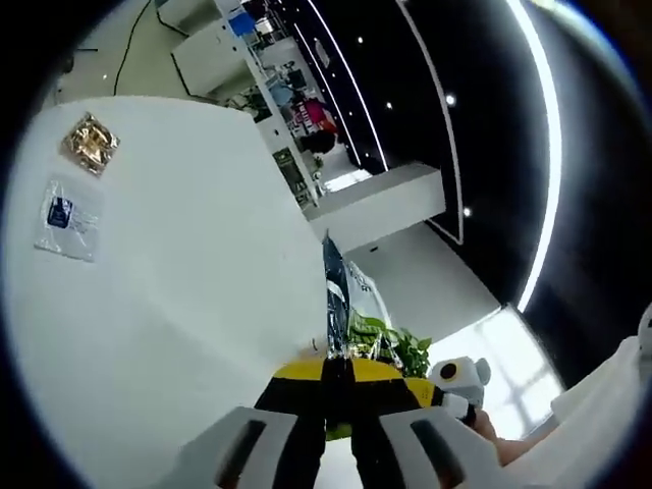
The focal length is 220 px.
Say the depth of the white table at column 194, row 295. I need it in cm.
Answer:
Roughly 18.7 cm from the viewpoint.
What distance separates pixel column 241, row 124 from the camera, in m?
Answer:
0.577 m or so.
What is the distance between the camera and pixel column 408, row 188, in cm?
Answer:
That's 273.3 cm.
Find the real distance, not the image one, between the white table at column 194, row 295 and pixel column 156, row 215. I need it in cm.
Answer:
Looks like 9.5 cm.
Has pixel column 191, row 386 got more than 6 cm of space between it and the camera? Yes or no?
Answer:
Yes
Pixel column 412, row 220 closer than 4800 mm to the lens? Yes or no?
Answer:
Yes
